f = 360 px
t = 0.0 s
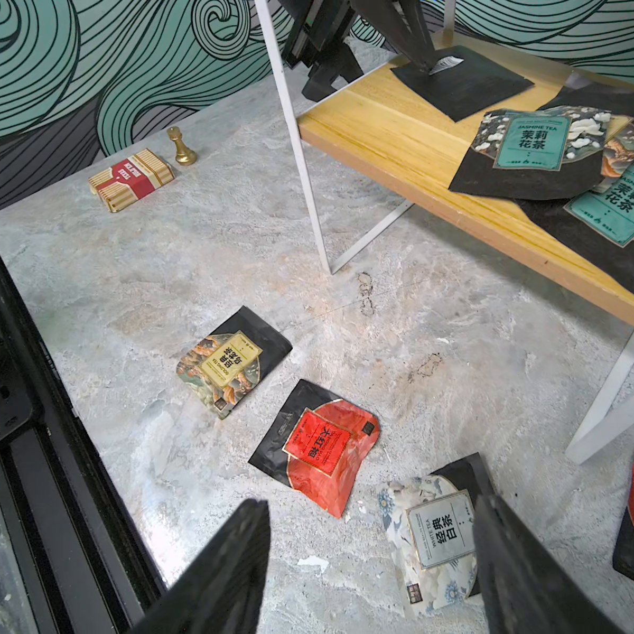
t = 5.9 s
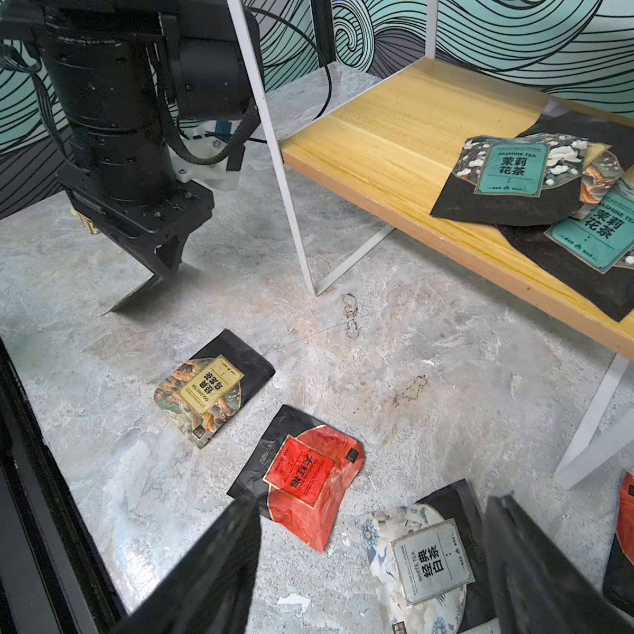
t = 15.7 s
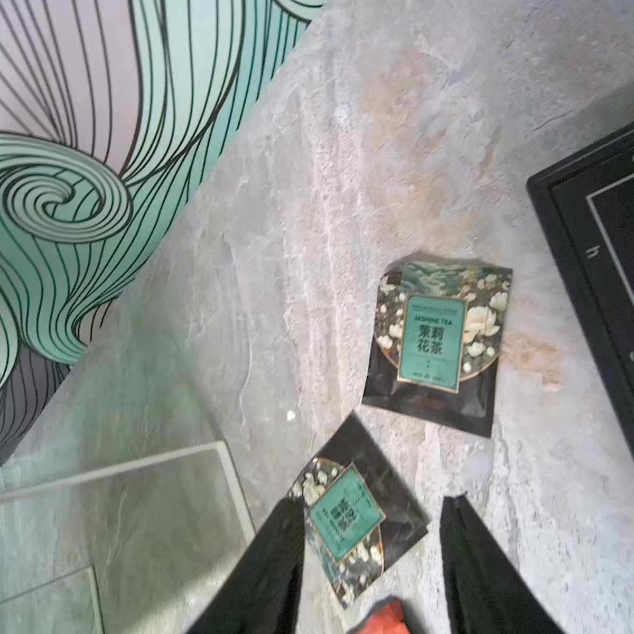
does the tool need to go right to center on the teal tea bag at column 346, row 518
No.
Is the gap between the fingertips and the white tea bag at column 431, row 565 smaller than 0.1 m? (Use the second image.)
No.
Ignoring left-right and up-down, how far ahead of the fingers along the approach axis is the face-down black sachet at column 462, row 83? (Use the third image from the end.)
0.256 m.
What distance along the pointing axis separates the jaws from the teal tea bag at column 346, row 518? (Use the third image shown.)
0.086 m.
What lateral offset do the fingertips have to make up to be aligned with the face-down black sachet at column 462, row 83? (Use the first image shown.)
Right by 0.072 m.
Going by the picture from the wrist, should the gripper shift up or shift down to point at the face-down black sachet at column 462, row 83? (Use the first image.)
Up.
